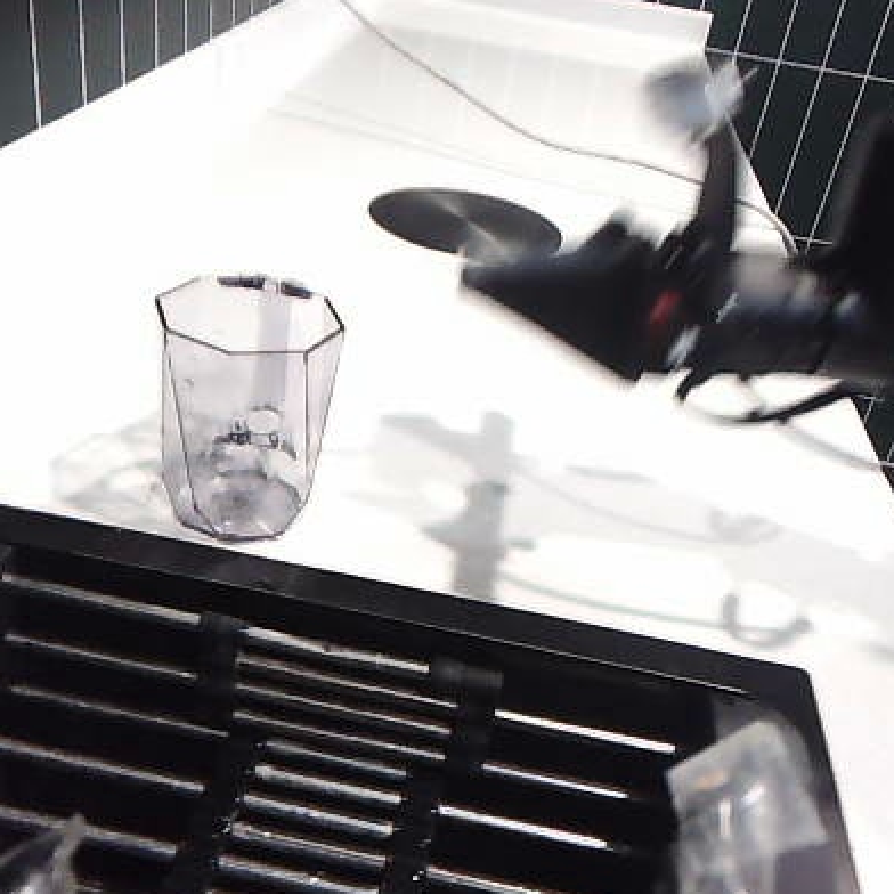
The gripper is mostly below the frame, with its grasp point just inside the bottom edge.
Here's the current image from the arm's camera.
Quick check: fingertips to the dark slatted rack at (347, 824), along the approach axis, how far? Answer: 0.240 m
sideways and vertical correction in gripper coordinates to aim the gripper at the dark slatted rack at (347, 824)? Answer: 0.036 m to the left, 0.256 m down
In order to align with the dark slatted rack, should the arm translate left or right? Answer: Left
